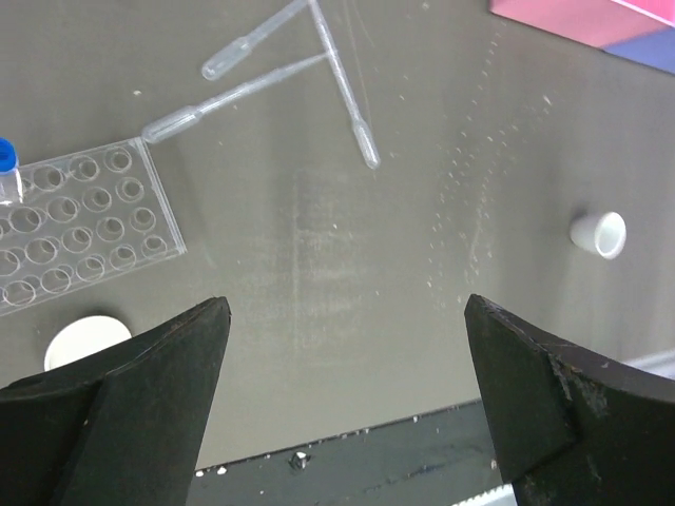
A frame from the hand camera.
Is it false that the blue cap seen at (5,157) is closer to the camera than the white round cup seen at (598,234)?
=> no
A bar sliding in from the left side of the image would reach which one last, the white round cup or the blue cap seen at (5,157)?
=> the white round cup
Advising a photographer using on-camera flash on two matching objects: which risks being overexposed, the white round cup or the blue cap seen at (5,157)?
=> the blue cap
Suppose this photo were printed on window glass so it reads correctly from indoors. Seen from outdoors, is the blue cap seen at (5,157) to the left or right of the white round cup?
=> right
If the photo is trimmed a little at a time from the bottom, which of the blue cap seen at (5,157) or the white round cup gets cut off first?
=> the white round cup
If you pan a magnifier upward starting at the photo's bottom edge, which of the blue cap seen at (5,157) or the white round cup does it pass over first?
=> the white round cup
